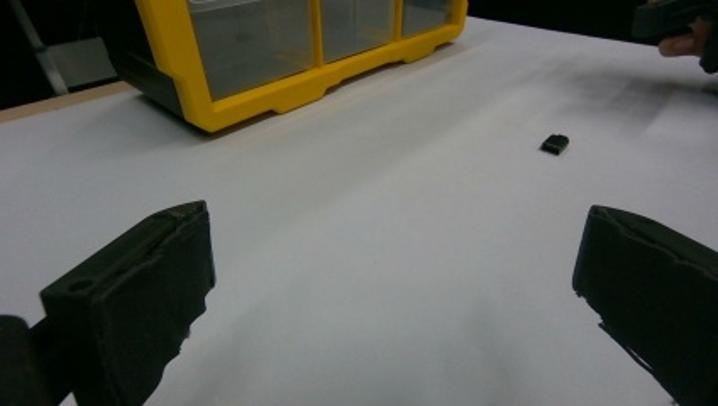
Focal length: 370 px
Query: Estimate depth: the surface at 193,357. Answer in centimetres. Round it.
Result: Roughly 15 cm.
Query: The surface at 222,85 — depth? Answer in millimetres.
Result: Its depth is about 287 mm.
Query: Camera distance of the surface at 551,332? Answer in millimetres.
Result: It's about 158 mm away.
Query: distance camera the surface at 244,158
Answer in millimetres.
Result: Close to 271 mm.
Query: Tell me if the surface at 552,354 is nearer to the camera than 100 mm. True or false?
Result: False.
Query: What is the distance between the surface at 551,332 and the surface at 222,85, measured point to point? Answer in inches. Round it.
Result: They're about 11 in apart.
